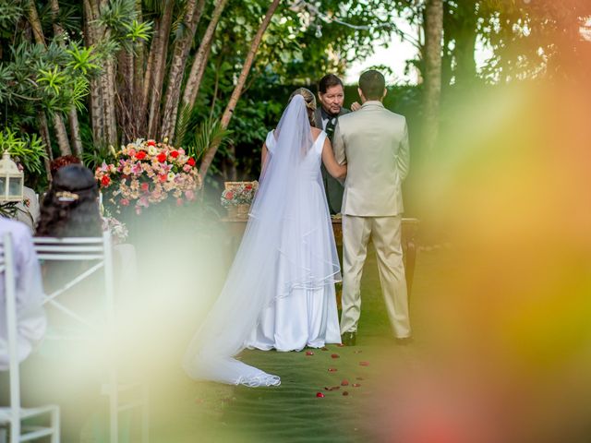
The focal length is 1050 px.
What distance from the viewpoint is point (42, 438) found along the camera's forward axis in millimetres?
4055

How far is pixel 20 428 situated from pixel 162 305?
18.8ft

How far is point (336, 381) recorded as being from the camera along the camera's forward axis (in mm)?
6520

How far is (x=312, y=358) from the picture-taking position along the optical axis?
7.28 meters

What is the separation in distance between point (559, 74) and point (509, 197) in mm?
4814

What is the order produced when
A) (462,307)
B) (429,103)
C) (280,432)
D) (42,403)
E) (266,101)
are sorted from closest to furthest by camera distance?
(42,403), (280,432), (462,307), (429,103), (266,101)

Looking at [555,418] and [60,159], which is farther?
[60,159]

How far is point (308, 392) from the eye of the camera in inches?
244

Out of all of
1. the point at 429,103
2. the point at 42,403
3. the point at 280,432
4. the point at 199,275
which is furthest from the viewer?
the point at 429,103

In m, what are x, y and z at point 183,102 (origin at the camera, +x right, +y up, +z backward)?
(-1.20, 1.27, -11.21)

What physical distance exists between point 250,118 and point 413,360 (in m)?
9.85

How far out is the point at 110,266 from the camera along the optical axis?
4.12 m

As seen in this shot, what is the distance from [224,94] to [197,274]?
626 cm

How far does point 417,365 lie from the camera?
7.02m

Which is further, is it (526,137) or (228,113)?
(526,137)

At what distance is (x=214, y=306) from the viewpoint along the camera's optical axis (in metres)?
7.23

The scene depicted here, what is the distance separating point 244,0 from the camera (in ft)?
48.4

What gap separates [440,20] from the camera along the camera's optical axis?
13.6 m

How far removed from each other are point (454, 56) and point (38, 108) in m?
11.3

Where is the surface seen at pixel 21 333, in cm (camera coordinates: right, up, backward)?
(-101, -41, -387)

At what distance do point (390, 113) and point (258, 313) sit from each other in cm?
172

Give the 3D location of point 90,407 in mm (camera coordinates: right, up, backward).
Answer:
(-851, -774, -4371)

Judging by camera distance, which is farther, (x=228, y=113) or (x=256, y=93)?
(x=256, y=93)
